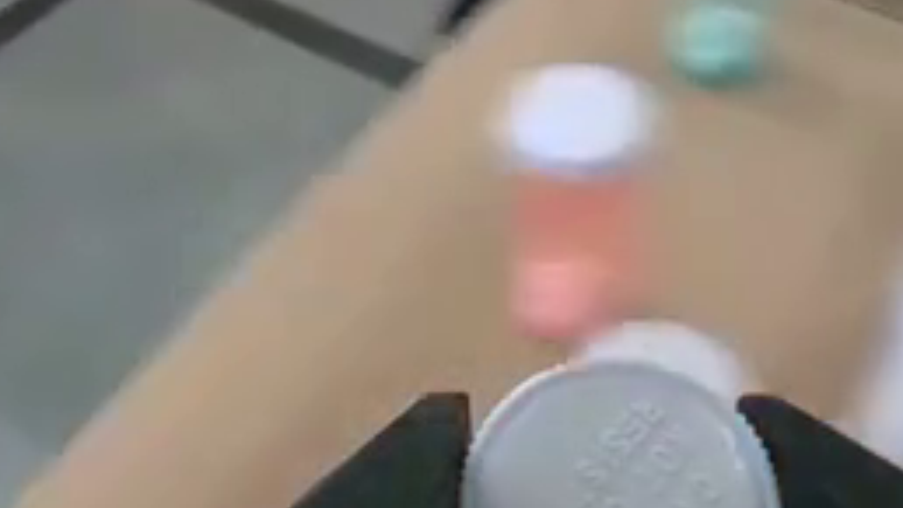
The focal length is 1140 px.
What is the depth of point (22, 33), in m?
1.837
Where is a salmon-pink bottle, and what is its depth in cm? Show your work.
Pixel: (575, 120)
Edges: (512, 201), (638, 201)
Size in the image = 638 - 512 = 126 px
Actual size ≈ 2.5 cm
Distance = focal length * actual size / size in the image = 1140 * 2.5 / 126 = 22.6 cm
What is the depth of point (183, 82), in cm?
176.6
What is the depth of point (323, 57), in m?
1.805
